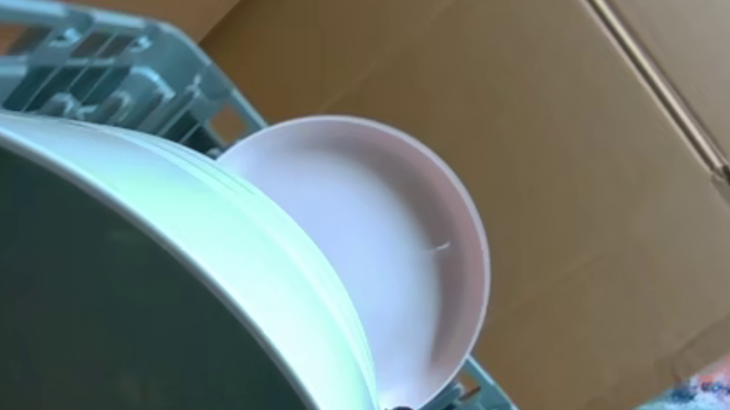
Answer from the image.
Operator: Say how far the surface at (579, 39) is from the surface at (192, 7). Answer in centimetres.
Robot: 47.6 cm
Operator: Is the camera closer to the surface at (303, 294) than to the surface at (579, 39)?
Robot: yes
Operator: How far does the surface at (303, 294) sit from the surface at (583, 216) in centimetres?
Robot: 72.7 cm
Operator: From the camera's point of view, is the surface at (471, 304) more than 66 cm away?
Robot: no
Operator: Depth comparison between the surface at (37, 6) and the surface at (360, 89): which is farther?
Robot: the surface at (360, 89)
